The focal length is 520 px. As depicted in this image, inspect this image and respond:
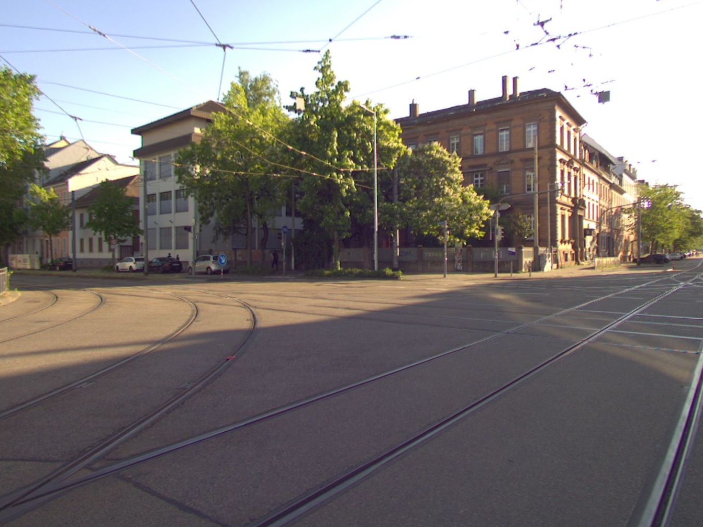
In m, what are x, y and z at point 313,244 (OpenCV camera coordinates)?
(-2.87, -1.47, 39.99)

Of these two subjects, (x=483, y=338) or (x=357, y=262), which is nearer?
(x=483, y=338)

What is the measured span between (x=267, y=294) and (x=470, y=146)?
3671 centimetres

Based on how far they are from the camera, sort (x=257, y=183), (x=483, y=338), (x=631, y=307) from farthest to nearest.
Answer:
(x=257, y=183) > (x=631, y=307) > (x=483, y=338)

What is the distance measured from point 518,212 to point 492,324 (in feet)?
133

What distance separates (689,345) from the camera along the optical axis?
828 cm

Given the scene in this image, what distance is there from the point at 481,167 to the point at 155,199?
35.1m

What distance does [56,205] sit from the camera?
212 feet

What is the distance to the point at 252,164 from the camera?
130ft

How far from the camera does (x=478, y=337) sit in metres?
9.51

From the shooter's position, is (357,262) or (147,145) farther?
(147,145)

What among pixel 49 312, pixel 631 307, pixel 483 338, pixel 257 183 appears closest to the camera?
pixel 483 338

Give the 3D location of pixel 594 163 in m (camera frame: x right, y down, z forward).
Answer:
(31.09, -12.50, 65.79)

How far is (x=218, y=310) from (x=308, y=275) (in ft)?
62.7

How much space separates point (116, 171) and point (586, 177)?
64561 mm

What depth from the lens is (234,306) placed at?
16571 millimetres

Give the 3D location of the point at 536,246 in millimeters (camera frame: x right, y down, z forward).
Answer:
(17187, -1539, 48190)

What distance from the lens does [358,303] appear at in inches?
662

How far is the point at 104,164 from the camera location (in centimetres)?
7639

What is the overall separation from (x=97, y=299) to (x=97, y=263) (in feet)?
167

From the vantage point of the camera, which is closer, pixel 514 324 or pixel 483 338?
pixel 483 338

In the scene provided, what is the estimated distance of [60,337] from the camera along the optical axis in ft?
32.9

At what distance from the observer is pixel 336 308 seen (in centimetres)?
1524
